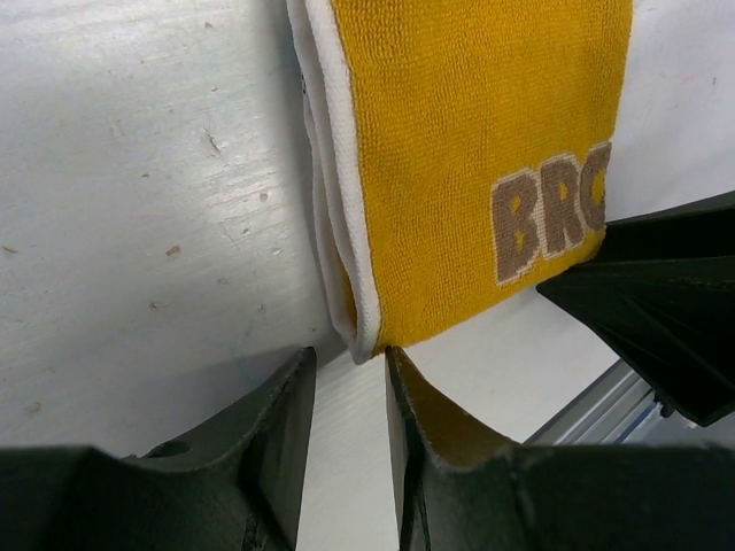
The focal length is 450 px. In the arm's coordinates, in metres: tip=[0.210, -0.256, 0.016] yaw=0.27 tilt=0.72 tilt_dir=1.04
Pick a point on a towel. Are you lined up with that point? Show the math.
Towel: pixel (461, 115)
Going straight down, the gripper lands at: (350, 353)
Offset right in the image ≈ 0.034 m
Offset up in the image ≈ 0.075 m
Image right, in the arm's axes = (cos(yaw), sin(yaw)) = (cos(0.27), sin(0.27)) = (0.964, 0.267)
Image up, in the arm's axes = (-sin(yaw), cos(yaw)) = (-0.267, 0.964)
Move = offset right * image right + offset up * image up = 0.034 * (0.964, 0.267) + 0.075 * (-0.267, 0.964) = (0.013, 0.081) m
Target = tip + move = (0.210, -0.256) + (0.013, 0.081) = (0.223, -0.175) m
Distance to move = sqrt(0.013^2 + 0.081^2) = 0.082 m
Lined up (within 0.02 m)? 0.082 >= 0.02, so no
